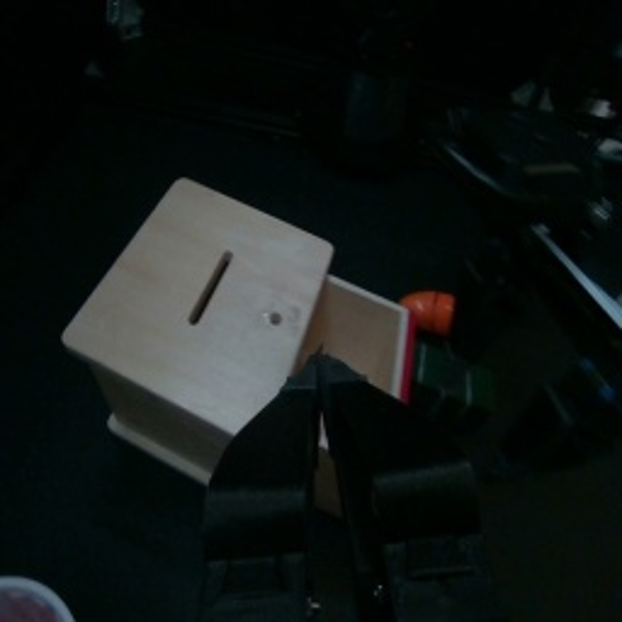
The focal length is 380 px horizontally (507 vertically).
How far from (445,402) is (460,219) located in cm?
24.8

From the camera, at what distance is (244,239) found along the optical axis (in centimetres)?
29.2

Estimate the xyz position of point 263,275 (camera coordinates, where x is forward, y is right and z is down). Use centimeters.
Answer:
(27.8, -3.5, -2.1)

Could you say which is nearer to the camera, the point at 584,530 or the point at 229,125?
the point at 584,530

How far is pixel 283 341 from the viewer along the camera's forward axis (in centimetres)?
25.5

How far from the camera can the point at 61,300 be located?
1.264 feet

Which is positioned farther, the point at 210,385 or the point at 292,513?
the point at 210,385

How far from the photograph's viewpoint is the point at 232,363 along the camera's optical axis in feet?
0.801

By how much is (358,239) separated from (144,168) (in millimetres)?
281

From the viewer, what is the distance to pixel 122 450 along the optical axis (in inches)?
12.74

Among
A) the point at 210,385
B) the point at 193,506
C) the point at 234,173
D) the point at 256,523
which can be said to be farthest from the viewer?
the point at 234,173

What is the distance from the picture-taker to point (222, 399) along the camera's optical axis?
232 millimetres

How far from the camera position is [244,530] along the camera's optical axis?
0.070 meters

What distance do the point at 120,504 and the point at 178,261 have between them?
15.8 cm

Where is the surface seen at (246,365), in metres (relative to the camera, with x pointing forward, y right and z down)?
(0.244, -0.042, 0.025)

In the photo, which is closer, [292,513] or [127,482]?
[292,513]

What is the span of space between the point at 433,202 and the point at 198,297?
1.175 feet

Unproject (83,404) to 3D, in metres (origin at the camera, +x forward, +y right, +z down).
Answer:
(0.338, -0.204, 0.061)

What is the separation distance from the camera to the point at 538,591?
30.6 cm

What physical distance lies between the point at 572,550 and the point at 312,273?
0.286 m

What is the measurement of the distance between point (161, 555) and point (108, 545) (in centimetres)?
4.2

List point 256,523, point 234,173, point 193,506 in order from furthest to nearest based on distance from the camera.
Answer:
point 234,173, point 193,506, point 256,523

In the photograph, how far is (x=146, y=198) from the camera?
0.462 m
